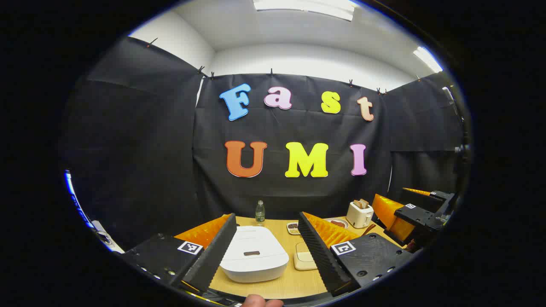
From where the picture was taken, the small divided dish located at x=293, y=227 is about seven hundred two millimetres away.
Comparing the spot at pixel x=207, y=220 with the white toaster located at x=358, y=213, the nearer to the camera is the white toaster located at x=358, y=213.
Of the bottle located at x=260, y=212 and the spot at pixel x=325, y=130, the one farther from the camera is the spot at pixel x=325, y=130.
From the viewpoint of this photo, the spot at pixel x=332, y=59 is one thousand thirteen millimetres away.
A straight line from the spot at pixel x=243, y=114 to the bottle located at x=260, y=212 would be seven hundred seventy-seven millimetres long.
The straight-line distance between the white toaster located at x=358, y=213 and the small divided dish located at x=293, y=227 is four hundred four millimetres.
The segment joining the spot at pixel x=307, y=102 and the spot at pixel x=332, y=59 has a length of eight hundred twenty-one millimetres.
